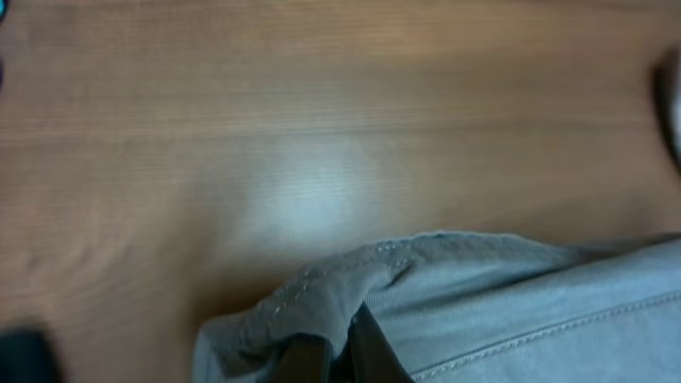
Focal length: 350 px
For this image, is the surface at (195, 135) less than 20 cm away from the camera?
No.

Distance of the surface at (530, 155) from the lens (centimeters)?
39.6 cm.

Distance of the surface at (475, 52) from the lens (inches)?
15.7 in.

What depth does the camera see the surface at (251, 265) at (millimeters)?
301 mm.

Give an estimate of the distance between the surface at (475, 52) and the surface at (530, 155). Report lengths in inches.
5.3 in.

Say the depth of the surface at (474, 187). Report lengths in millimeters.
371 mm.

